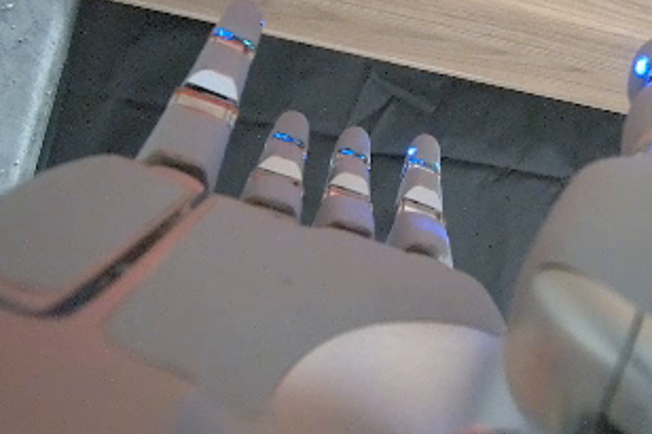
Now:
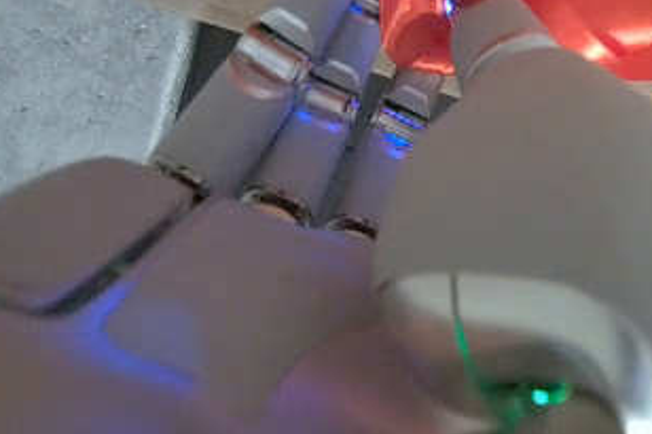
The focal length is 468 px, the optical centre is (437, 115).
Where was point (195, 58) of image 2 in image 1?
[75, 39]
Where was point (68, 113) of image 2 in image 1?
out of view
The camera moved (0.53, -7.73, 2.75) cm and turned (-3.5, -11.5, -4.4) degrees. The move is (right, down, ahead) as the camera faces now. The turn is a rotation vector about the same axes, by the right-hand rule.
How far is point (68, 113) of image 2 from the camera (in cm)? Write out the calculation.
In image 1: out of view, so can't triangulate
Depth by eye ≈ 48.2 cm
